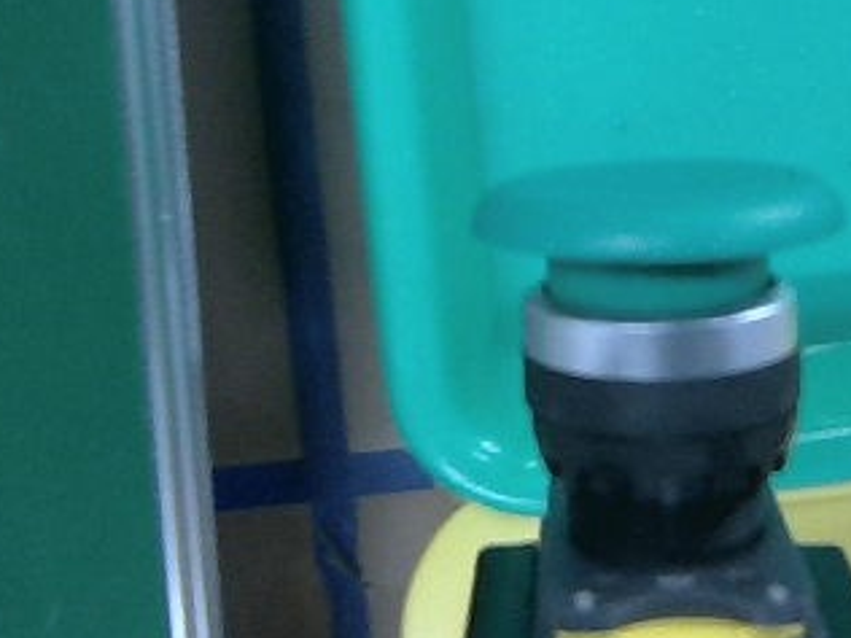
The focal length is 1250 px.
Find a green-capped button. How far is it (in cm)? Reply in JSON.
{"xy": [650, 240], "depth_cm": 13.1}
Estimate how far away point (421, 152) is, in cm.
22.6
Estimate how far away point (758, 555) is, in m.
0.14
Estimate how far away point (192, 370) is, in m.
0.20
